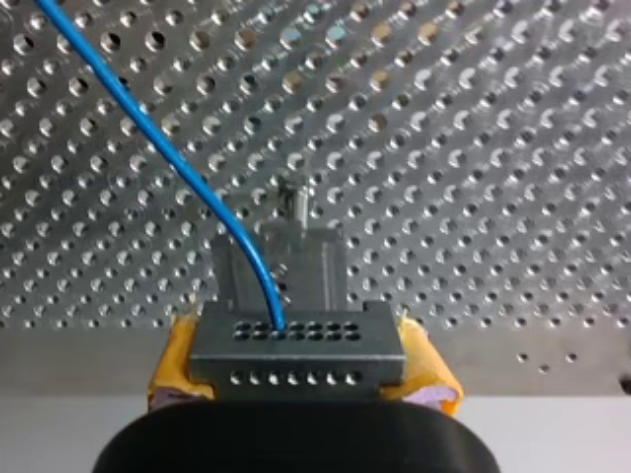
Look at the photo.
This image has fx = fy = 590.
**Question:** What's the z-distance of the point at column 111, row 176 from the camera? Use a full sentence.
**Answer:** The point at column 111, row 176 sits 30.8 cm from the camera.

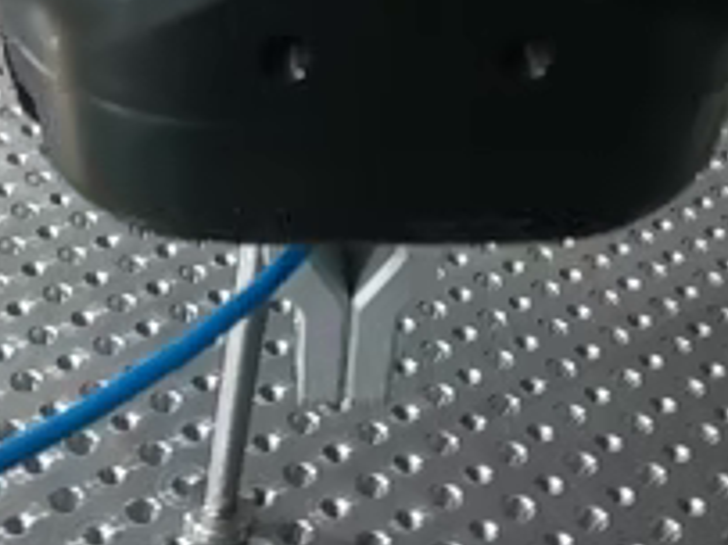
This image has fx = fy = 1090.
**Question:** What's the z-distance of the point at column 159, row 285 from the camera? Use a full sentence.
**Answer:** The point at column 159, row 285 sits 34.7 cm from the camera.

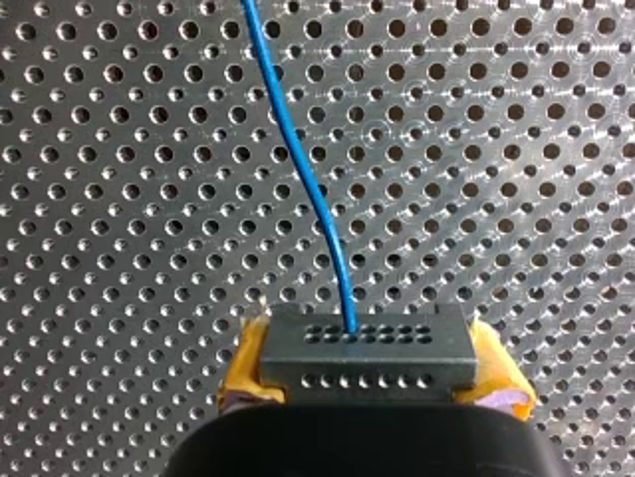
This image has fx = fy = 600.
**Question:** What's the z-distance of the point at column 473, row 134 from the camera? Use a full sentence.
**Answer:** The point at column 473, row 134 sits 30.4 cm from the camera.

